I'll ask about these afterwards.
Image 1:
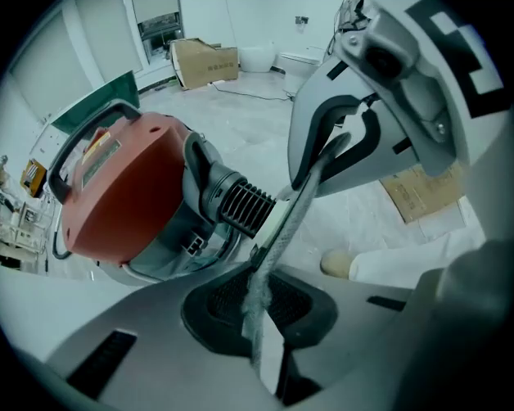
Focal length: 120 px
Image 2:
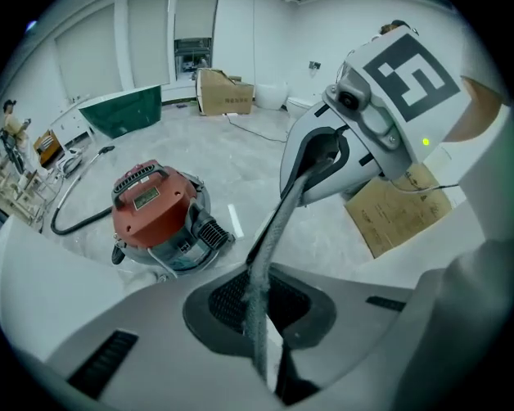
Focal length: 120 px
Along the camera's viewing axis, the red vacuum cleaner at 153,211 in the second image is 19.6 cm out.
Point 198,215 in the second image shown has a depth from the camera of 25.6 cm.
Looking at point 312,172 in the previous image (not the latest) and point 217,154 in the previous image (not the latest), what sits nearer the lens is point 312,172 in the previous image (not the latest).
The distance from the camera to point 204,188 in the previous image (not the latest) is 10.7 cm.
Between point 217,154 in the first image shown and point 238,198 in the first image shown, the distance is 15.2 cm.
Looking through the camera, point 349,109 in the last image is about 7.7 cm away.
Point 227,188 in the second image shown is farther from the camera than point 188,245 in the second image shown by 54.7 cm.
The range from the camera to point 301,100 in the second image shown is 121.6 cm.
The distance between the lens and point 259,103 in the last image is 207.4 cm.
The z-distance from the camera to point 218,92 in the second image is 128.8 cm.
